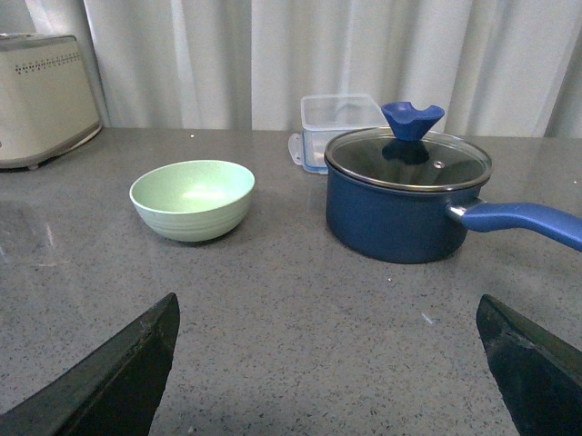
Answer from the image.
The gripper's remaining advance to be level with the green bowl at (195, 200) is 13.2in.
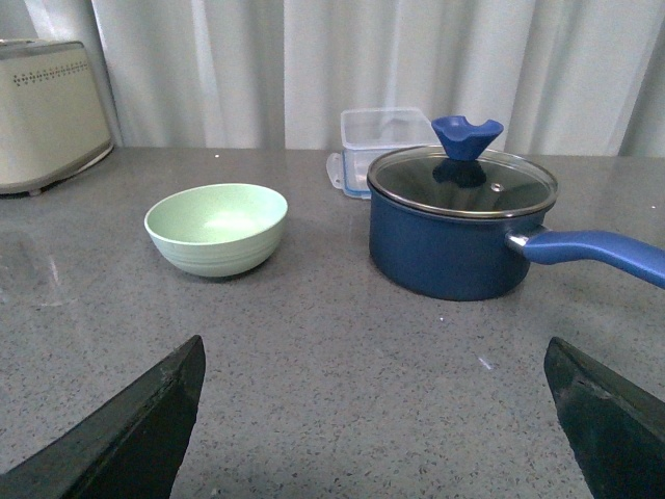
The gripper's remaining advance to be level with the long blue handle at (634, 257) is 5.7in.
